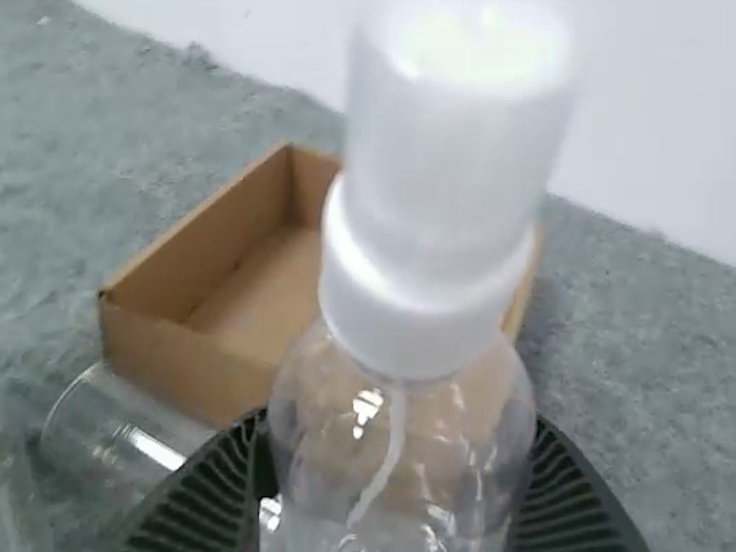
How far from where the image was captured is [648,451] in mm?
292

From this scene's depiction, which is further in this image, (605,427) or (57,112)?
(57,112)

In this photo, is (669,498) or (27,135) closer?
(669,498)

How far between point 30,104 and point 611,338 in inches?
16.58

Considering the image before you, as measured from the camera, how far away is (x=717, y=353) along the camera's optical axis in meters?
0.349

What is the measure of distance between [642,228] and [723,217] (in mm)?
50

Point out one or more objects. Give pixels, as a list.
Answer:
- clear bottle (401, 424)

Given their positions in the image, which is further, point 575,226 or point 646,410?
point 575,226

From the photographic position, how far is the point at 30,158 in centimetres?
39.5

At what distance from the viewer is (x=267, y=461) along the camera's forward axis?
4.38 inches

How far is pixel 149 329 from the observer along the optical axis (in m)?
0.257

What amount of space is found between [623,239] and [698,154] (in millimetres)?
69

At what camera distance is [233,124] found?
45.2 cm

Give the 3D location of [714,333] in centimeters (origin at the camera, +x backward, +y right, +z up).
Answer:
(-36.2, 20.2, -3.3)

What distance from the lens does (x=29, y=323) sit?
29.4 cm

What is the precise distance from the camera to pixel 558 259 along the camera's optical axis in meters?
0.405

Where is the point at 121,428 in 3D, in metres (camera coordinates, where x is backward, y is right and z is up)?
(-0.244, -0.097, -0.060)

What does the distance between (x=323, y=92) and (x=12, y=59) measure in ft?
0.808
